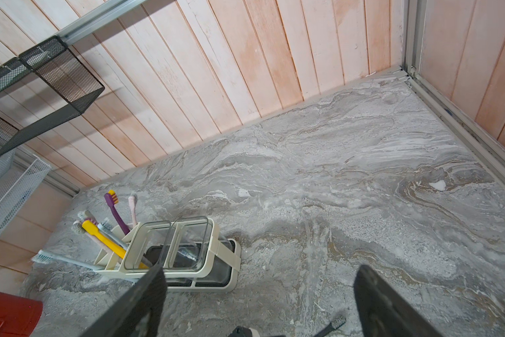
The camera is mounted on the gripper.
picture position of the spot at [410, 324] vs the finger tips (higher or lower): lower
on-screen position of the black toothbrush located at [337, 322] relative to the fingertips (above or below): below
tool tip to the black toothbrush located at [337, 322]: 284 millimeters
